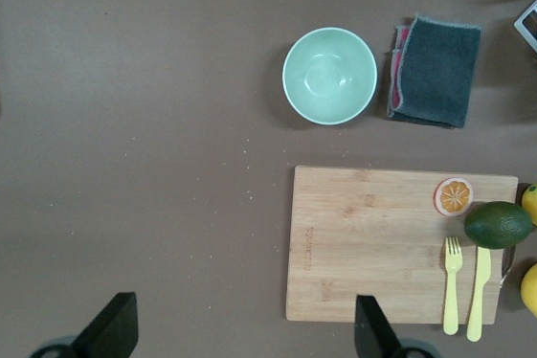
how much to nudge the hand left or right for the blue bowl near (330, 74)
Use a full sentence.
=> Measured sideways from the fingers, the position of the blue bowl near (330, 74) is 0.091 metres to the right.
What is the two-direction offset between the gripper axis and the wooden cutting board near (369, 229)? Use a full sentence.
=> The sideways and vertical offset from the gripper's axis to the wooden cutting board near (369, 229) is 0.154 metres to the right and 0.073 metres down.
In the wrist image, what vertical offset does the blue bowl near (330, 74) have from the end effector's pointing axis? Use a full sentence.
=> The TCP, moving up or down in the tool frame to center on the blue bowl near (330, 74), needs to go 0.148 metres up.
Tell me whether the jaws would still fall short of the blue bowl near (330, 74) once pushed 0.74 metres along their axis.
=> no
